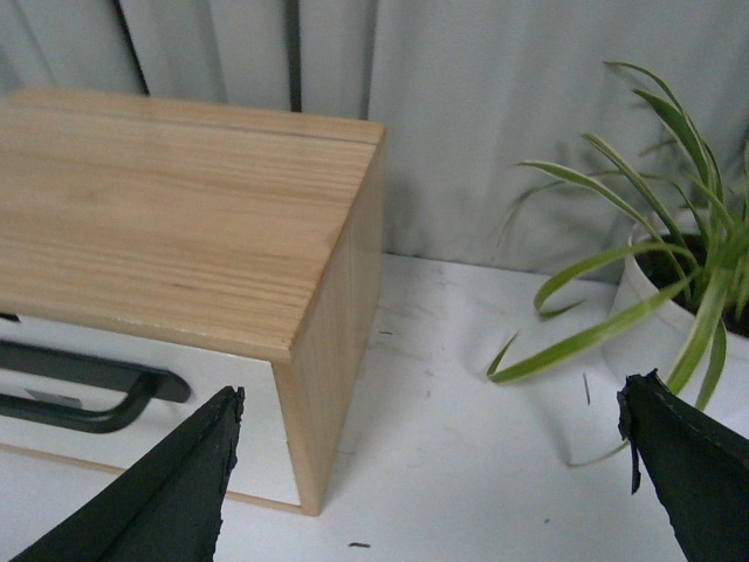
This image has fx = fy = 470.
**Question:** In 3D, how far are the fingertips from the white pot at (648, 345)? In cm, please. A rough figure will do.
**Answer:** 37

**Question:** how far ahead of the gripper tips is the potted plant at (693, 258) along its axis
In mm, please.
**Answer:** 282

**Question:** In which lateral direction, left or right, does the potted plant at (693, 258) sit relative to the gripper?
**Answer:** right

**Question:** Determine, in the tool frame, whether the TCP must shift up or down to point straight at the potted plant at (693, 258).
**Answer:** down

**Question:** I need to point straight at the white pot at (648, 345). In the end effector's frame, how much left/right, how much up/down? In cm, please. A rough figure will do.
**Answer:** right 22 and down 17

